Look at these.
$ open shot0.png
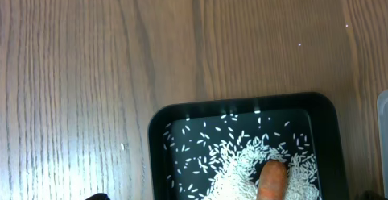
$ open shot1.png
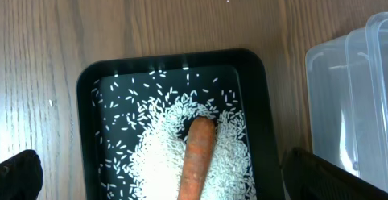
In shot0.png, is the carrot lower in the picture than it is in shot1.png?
Yes
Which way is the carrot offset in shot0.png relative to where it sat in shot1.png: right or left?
Right
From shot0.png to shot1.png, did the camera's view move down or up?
Down
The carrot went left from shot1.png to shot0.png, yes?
No
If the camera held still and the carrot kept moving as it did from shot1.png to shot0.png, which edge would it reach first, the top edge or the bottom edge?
The bottom edge
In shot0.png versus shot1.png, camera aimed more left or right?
Left
